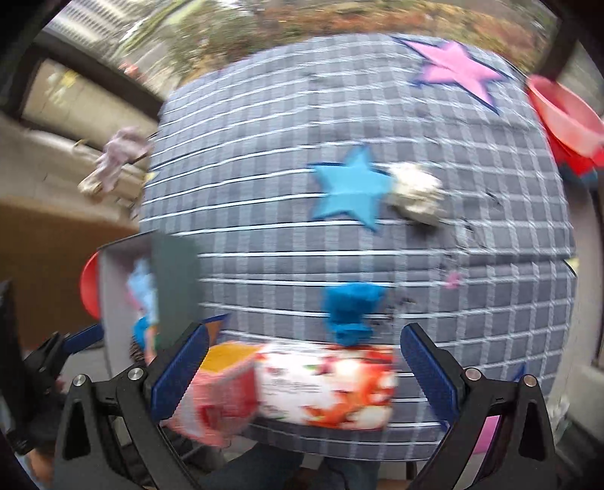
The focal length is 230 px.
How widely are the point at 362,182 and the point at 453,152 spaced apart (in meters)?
0.143

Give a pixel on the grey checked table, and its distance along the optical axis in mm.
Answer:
[264,150], 329 mm

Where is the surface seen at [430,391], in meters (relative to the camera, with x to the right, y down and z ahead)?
(0.051, 0.054, 0.072)

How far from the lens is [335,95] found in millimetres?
304

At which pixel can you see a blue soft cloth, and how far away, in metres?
[353, 310], 0.220 metres

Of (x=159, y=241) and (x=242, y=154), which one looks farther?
(x=242, y=154)

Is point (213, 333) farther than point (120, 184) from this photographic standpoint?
No

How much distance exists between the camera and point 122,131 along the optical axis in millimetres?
642

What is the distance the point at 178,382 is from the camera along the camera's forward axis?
2.88 inches

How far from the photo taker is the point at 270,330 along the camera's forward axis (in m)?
0.304

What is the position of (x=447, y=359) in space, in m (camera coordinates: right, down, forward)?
(0.057, 0.041, 0.073)

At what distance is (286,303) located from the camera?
300mm

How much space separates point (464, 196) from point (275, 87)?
35.8 centimetres

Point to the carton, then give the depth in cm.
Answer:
(302, 385), 22.0 cm

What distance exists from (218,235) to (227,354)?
0.179m

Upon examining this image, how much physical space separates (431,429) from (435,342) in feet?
0.442

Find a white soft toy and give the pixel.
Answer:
(414, 192)

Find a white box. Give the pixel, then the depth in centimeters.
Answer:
(110, 294), 33.0 centimeters

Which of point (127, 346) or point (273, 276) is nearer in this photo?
point (273, 276)

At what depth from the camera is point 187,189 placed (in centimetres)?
37.1

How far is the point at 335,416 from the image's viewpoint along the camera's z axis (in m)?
0.206

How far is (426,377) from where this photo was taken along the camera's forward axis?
0.078 m
